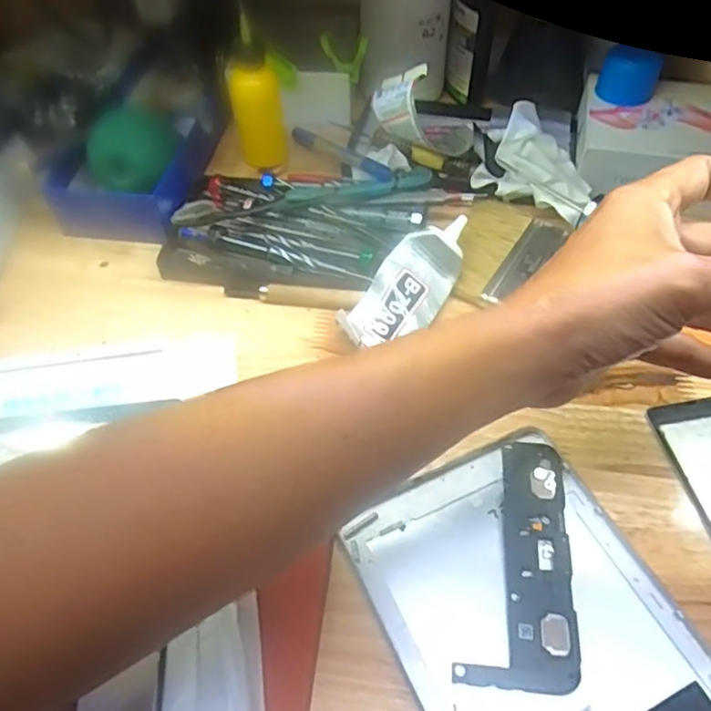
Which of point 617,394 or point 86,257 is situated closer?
point 617,394

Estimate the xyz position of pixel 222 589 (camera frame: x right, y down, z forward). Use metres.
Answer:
(-0.045, 0.079, 0.207)

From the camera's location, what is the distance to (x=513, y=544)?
0.297 m

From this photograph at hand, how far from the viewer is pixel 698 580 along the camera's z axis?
0.942ft

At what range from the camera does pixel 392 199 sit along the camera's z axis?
16.59 inches

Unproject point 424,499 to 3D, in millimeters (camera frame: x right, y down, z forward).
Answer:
(35, 73, 314)

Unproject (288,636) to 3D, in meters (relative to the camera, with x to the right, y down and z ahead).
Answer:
(-0.029, 0.123, 0.270)

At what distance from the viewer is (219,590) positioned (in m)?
0.206

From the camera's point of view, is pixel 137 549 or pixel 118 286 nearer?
pixel 137 549

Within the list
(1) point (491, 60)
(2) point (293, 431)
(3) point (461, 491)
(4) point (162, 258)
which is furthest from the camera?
(1) point (491, 60)

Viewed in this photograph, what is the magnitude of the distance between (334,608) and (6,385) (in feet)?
0.720

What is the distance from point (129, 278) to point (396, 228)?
0.606ft

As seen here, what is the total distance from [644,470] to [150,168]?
1.172 feet

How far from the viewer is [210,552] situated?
193 mm

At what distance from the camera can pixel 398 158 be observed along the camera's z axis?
46.0 cm

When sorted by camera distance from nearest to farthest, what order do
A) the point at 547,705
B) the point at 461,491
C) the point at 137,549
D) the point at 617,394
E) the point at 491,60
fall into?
the point at 137,549, the point at 547,705, the point at 461,491, the point at 617,394, the point at 491,60

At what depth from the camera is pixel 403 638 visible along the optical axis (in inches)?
10.70

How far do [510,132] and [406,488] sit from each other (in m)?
0.291

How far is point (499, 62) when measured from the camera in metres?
0.489

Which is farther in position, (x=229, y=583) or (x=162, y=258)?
(x=162, y=258)

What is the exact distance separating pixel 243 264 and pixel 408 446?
0.220 m

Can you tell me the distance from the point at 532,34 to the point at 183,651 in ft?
1.545

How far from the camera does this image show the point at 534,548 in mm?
295
